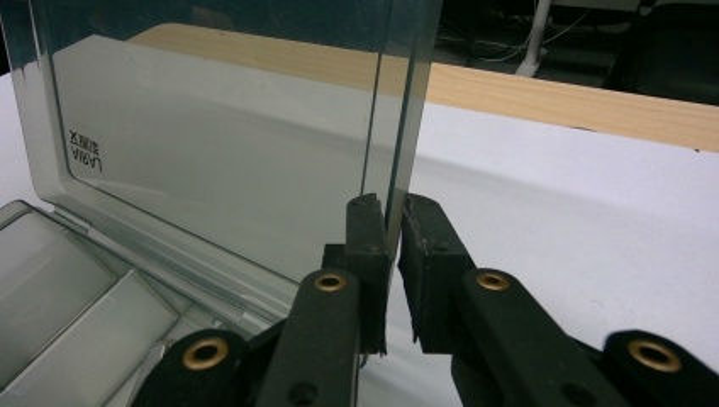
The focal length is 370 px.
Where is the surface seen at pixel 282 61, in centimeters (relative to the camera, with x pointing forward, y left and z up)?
(11.2, 2.3, 4.4)

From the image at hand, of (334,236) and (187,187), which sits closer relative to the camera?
(334,236)

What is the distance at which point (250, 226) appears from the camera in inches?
5.86

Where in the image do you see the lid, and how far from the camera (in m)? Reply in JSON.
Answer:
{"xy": [211, 153], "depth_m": 0.147}

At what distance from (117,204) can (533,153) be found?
230 millimetres

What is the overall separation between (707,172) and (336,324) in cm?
23.8

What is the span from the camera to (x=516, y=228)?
18.9cm

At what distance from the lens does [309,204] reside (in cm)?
12.4

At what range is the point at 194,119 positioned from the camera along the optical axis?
0.479 feet

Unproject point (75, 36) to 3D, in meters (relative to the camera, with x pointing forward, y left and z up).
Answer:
(0.165, 0.128, 0.076)

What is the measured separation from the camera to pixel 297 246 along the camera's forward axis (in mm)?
136

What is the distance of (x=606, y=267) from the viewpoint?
0.169 m

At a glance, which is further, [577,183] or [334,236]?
[577,183]

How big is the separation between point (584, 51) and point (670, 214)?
5.481 ft

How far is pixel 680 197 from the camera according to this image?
0.189 meters

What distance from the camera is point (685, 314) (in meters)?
0.151

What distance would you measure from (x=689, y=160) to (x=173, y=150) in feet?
0.877

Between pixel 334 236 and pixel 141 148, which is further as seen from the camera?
pixel 141 148
